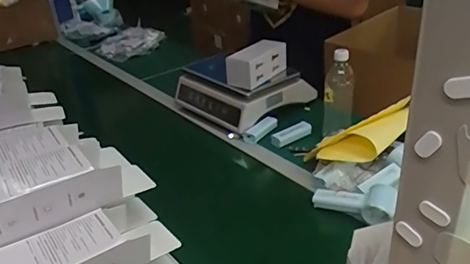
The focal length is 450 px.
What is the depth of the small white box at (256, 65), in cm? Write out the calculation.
Edge pixels: (226, 79), (286, 51)
Real size ≈ 17.3 cm
Apparent size = √((286 - 226)² + (79 - 51)²) = 66 px
Depth = focal length · real size / apparent size = 450 · 17.3 / 66 = 118.0 cm
